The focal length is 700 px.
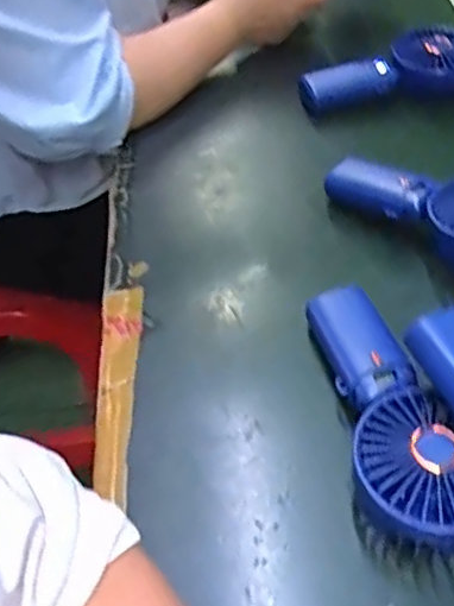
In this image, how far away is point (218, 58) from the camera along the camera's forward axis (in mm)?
695

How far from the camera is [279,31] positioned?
712mm

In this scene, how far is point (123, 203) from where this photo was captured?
58.8 cm

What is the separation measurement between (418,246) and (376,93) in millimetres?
198

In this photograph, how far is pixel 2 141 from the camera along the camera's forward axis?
0.705 m

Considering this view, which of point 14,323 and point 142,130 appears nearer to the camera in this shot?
point 142,130

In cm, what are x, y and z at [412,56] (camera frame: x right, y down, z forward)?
(18.5, -24.6, 66.7)

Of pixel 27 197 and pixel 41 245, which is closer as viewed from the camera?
pixel 27 197

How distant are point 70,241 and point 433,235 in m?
0.453

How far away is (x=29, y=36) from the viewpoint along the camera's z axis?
0.551 m

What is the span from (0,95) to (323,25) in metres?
0.358

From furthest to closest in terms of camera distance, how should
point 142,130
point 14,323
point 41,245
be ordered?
point 14,323 → point 41,245 → point 142,130

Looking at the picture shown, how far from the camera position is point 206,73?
69.4cm

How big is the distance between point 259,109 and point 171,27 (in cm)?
11.7

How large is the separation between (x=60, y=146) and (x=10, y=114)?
53 mm

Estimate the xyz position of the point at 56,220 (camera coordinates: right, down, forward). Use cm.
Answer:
(-18.3, -9.0, 76.9)

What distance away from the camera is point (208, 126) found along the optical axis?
2.173ft

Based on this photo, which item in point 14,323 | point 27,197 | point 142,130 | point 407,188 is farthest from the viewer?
point 14,323

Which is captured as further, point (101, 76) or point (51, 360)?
point (51, 360)

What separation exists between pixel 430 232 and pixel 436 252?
0.058 ft

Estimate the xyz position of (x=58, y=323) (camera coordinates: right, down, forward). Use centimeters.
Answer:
(-22.0, 2.5, 95.9)

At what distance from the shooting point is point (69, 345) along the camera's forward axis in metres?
0.990

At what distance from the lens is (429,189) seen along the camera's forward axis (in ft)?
1.700
